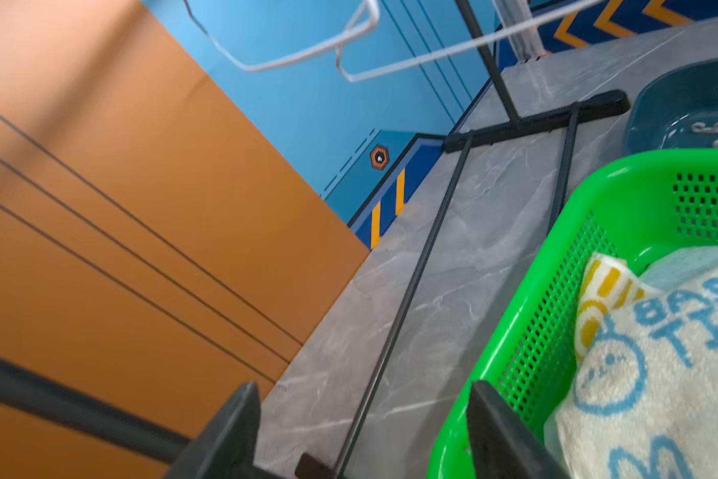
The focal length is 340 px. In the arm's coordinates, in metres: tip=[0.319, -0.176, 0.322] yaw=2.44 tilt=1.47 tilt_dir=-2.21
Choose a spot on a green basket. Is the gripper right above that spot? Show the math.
Green basket: pixel (664, 201)
Where the gripper would land: below the picture
Error right in the picture ≈ 0.185 m
Error up in the picture ≈ 0.229 m
Picture right, in the arm's axes = (cos(yaw), sin(yaw)) = (cos(2.44), sin(2.44)) = (-0.764, 0.645)
Picture up, in the arm's axes = (-sin(yaw), cos(yaw)) = (-0.645, -0.764)
Move = error right · picture right + error up · picture up = 0.185 · (-0.764, 0.645) + 0.229 · (-0.645, -0.764) = (-0.289, -0.056) m
Goal = tip + move = (0.319, -0.176) + (-0.289, -0.056) = (0.030, -0.232) m
Length of the move = √((-0.289)² + (-0.056)²) = 0.294 m
Lined up (within 0.02 m)? 0.294 ≥ 0.02, so no
